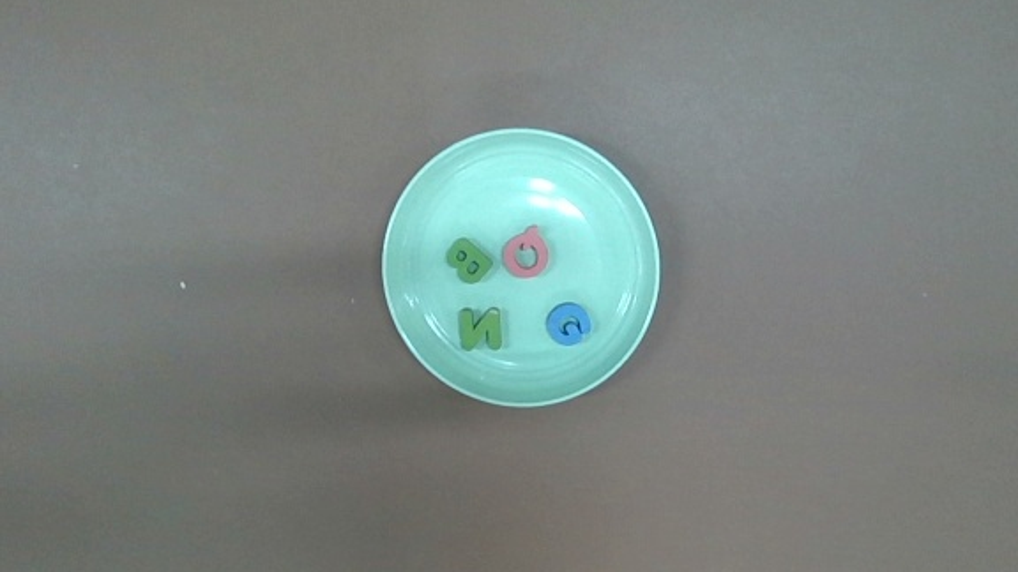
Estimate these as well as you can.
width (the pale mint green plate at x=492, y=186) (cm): 19.9
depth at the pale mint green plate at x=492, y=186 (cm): 49.4
